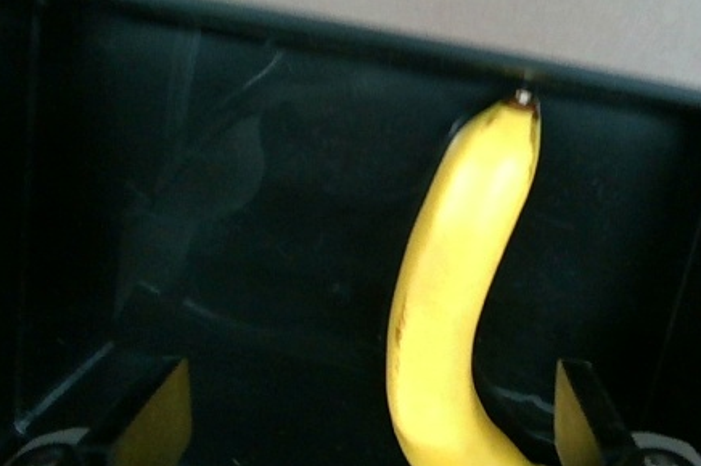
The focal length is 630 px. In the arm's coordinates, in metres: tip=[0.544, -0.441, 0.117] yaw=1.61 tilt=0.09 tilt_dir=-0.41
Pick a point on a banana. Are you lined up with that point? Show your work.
Banana: at (459, 452)
Going straight down, the gripper lands at: (394, 277)
Gap right in the picture ≈ 0.025 m
Gap up in the picture ≈ -0.073 m
Picture right, in the arm's axes = (cos(yaw), sin(yaw)) = (cos(1.61), sin(1.61)) = (-0.039, 0.999)
Picture up, in the arm's axes = (-sin(yaw), cos(yaw)) = (-0.999, -0.039)
Move = gap right × picture right + gap up × picture up = 0.025 × (-0.039, 0.999) + (-0.073) × (-0.999, -0.039) = (0.072, 0.028) m
Target = tip + move = (0.544, -0.441) + (0.072, 0.028) = (0.616, -0.413) m
Distance to move = √(0.072² + 0.028²) = 0.077 m
Lined up (within 0.02 m)? 0.077 ≥ 0.02, so no
